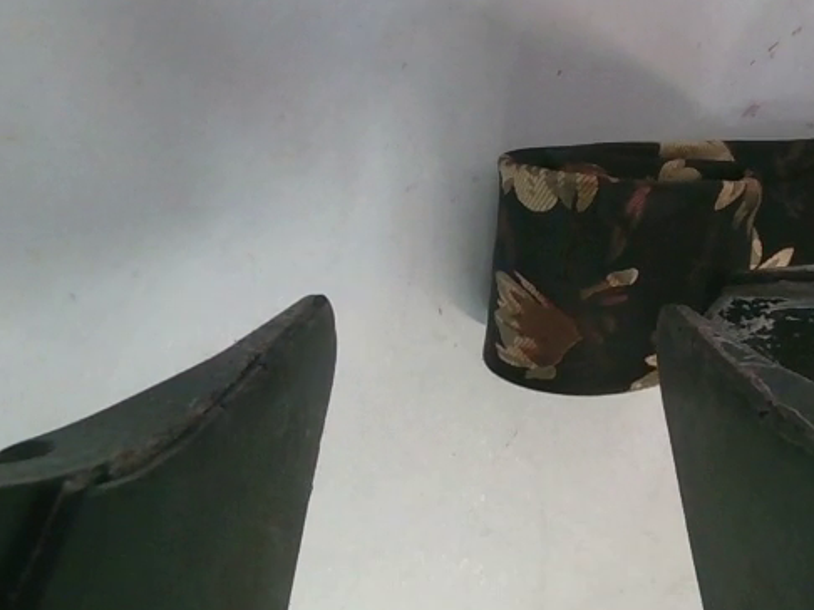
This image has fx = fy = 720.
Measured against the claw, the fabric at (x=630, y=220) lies right.
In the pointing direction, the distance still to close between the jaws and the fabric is 2.1cm.
